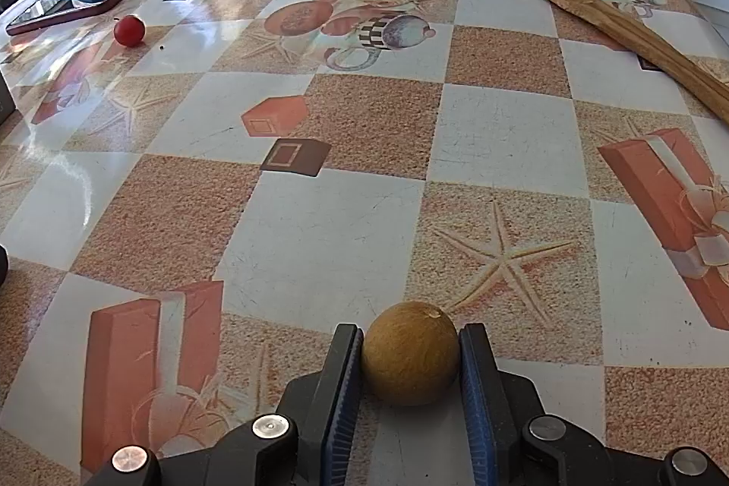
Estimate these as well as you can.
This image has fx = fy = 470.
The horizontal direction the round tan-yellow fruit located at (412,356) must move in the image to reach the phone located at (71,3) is left.
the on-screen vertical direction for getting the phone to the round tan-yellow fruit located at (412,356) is down
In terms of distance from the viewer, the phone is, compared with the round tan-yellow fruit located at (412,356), farther.
